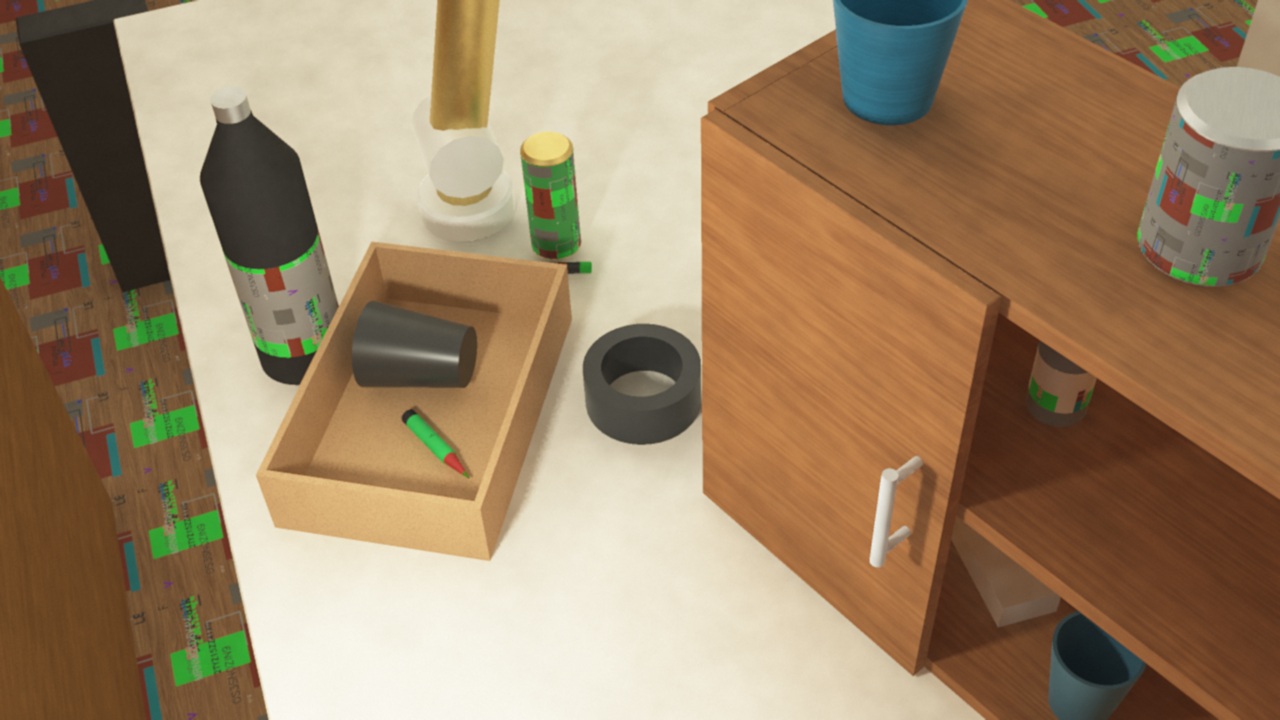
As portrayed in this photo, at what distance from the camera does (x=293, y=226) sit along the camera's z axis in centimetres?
127.2

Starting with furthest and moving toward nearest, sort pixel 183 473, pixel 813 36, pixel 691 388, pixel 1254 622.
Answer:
pixel 183 473, pixel 813 36, pixel 691 388, pixel 1254 622

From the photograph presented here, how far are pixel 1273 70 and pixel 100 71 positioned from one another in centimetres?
192.3

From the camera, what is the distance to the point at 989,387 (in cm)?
107.7

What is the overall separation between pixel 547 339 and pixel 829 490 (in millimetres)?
360

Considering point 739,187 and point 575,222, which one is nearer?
point 739,187

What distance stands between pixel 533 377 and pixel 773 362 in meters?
0.31

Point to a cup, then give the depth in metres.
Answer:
[1092,666], 1.121 metres

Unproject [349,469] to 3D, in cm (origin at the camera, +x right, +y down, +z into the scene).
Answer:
(-26.7, 10.1, 132.3)

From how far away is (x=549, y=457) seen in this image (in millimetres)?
1328

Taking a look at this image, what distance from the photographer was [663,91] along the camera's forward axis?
170.3cm

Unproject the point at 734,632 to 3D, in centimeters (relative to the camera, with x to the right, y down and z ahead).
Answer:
(7.8, 22.6, 119.3)

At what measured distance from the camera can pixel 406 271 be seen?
4.721ft

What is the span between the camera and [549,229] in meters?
1.47

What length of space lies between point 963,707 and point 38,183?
252.5 centimetres

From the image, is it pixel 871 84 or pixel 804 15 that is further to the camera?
pixel 804 15

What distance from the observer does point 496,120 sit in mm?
1676

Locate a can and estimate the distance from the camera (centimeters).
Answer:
(551, 195), 144.0 centimeters

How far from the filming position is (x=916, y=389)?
3.114 ft
